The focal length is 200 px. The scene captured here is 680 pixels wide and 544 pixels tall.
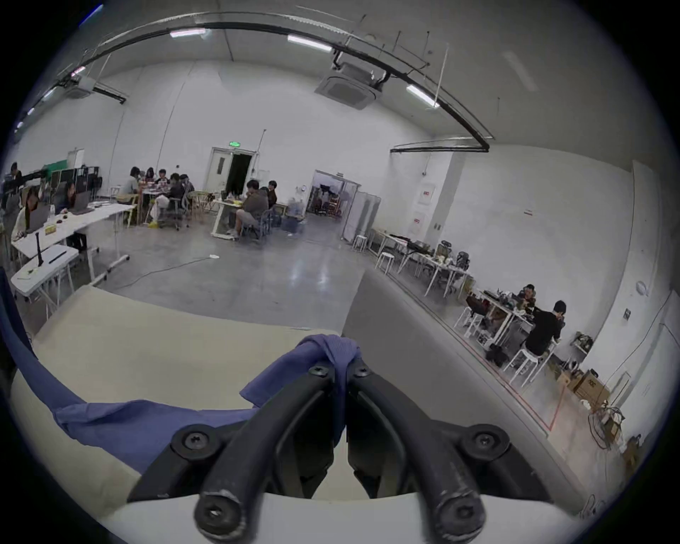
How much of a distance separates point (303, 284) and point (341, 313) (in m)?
0.793

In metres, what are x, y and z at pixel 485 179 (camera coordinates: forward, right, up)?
(5.032, 4.764, 3.049)

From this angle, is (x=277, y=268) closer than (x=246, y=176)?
Yes

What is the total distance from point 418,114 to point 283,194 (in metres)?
5.358

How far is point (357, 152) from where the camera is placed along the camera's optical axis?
19.714ft

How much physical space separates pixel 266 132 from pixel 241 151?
0.965m

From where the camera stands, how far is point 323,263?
4.119 meters

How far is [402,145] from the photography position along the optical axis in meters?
6.190

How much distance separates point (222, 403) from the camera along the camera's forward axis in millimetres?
595

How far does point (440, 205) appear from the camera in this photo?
20.519 feet

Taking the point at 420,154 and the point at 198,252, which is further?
the point at 420,154

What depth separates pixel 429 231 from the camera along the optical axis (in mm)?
6568

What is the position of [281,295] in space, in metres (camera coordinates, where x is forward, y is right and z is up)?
(2.473, -0.739, -0.298)

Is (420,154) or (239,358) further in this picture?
(420,154)

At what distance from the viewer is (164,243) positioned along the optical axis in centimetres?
260.3

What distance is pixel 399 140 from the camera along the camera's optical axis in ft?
20.021

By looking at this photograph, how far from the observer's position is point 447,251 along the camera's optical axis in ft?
18.851

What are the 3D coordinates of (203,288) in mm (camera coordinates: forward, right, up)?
(2016, -1610, -185)

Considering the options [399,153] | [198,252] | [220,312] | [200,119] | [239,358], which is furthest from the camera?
[399,153]

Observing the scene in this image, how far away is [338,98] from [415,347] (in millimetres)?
4198

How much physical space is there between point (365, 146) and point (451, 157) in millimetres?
3054

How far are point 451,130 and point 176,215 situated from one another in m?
8.424

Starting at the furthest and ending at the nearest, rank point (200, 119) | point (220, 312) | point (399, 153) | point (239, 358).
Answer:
point (399, 153), point (200, 119), point (220, 312), point (239, 358)
